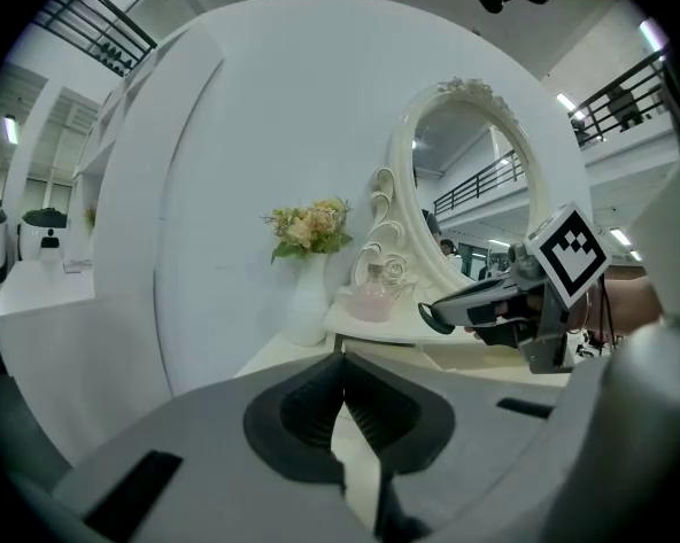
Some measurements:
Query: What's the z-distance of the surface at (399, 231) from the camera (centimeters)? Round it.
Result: About 36 cm.
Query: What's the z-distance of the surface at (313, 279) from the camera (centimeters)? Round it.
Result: About 36 cm.
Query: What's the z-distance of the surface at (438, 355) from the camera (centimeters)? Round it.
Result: About 36 cm.
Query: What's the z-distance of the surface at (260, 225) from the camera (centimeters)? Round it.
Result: About 43 cm.
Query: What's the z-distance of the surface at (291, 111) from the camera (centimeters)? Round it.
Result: About 40 cm.
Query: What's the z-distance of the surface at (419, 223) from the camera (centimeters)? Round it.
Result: About 35 cm.
